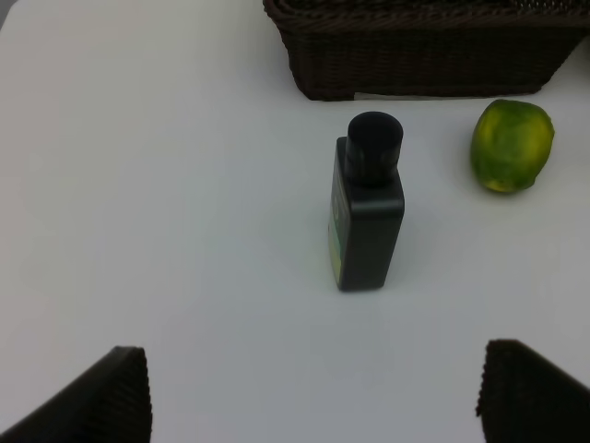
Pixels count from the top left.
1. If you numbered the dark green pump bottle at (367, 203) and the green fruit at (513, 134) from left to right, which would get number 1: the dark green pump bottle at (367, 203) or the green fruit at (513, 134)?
The dark green pump bottle
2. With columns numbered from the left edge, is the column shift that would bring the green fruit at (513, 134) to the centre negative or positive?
Negative
